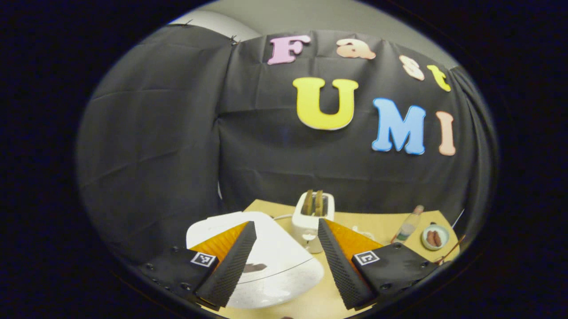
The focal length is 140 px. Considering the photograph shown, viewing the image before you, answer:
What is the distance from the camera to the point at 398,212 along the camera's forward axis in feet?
2.151

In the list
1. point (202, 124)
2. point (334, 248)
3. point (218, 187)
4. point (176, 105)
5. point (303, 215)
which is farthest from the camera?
point (218, 187)

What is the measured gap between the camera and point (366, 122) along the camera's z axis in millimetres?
632

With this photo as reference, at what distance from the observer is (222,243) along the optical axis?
9.0 cm

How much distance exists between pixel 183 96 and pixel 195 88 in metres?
0.104

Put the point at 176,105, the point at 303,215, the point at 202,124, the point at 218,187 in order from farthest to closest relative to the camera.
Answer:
the point at 218,187
the point at 202,124
the point at 176,105
the point at 303,215

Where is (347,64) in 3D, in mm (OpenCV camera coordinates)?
(359, -648, 570)

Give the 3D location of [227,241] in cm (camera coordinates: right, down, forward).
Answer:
(-5.0, 7.7, 9.7)

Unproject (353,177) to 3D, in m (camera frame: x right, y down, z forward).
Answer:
(0.376, 0.097, 0.715)

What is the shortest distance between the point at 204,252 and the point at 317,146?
2.385ft

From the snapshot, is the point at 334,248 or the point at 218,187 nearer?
the point at 334,248

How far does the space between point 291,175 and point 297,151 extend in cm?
15.9

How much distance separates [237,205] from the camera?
0.996 metres

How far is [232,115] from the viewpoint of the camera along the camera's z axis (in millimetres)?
845

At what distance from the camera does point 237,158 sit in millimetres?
898

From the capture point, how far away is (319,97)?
2.229 feet

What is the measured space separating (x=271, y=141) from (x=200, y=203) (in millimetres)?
660

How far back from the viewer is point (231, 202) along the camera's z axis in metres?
1.005

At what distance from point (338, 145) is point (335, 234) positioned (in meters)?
0.663

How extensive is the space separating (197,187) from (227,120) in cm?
53.7

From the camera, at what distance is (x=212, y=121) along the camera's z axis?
0.802 metres

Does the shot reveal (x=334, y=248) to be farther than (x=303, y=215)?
No

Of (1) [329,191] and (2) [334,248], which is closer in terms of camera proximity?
(2) [334,248]
